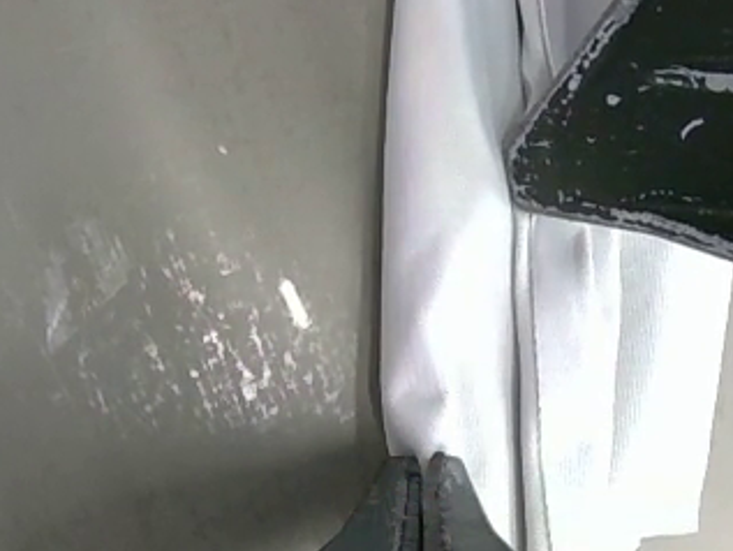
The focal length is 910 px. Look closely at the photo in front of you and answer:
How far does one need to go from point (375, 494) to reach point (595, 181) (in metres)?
0.06

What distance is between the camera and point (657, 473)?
0.18 meters

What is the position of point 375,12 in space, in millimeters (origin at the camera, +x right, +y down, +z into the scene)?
(2, -40, 143)

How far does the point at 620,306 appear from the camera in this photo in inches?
6.73

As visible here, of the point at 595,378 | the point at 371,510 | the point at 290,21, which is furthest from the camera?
the point at 595,378

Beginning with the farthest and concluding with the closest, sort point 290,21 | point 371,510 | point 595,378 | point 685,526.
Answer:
point 685,526
point 595,378
point 290,21
point 371,510

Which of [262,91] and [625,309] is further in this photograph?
[625,309]

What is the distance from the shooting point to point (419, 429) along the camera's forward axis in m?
0.15

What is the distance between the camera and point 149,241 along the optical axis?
0.12m

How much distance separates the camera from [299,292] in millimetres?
138

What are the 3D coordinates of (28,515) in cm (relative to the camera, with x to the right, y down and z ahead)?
(-4.4, 3.1, 11.8)

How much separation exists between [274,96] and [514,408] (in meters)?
0.07

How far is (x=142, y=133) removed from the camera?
4.89 inches

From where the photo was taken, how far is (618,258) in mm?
169

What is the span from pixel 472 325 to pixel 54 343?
0.07 m

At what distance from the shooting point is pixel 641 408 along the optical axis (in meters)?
0.18

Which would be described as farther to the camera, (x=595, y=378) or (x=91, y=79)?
(x=595, y=378)

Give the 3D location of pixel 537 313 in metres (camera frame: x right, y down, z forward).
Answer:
(0.030, 0.007, 0.159)

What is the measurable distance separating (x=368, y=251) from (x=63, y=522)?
0.06m

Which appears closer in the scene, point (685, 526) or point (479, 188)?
point (479, 188)

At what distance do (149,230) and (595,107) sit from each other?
0.07 meters

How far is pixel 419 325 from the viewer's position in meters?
0.14
